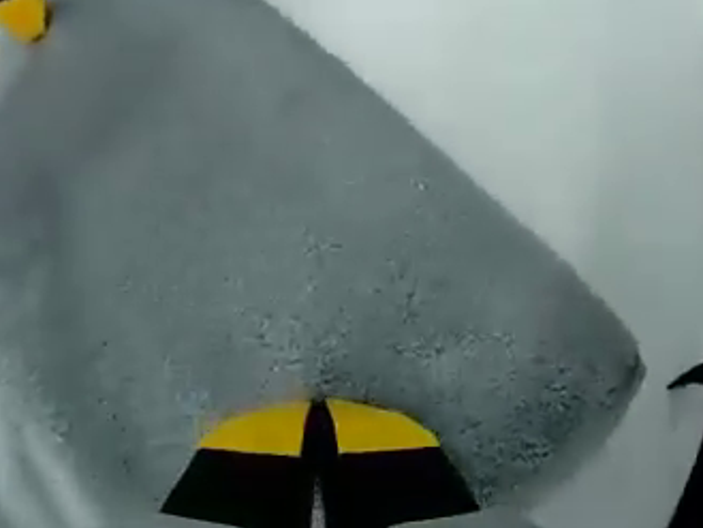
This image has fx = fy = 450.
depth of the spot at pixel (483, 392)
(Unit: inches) 4.7 in.
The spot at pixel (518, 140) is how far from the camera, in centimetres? 14.6 cm.
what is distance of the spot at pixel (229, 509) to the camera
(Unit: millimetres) 69 mm.
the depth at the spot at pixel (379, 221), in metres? 0.130 m.
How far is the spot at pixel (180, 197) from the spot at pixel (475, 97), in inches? 4.2 in.
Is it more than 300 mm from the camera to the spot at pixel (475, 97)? No.
